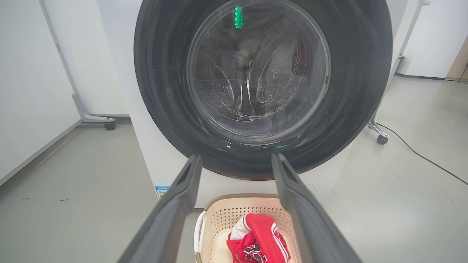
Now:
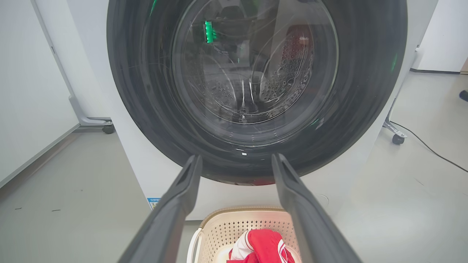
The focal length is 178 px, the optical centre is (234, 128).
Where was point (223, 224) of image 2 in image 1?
[223, 209]
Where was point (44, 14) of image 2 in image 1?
[51, 13]
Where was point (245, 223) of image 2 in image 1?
[242, 208]
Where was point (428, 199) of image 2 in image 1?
[406, 193]
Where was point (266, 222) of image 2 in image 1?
[261, 208]
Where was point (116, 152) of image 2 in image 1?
[119, 148]
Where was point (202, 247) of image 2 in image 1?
[206, 228]
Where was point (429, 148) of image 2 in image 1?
[410, 148]
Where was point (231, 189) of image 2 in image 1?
[231, 179]
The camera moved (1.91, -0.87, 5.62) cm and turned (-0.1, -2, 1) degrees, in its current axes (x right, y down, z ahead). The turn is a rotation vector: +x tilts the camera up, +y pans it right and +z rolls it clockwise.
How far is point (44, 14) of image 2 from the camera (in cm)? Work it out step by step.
Same point in image 1: (51, 13)
Lens distortion: too large to triangulate
Estimated depth ≈ 69.7 cm
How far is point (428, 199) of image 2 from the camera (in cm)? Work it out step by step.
Same point in image 1: (406, 193)
Lens distortion: too large to triangulate
Estimated depth ≈ 59.2 cm
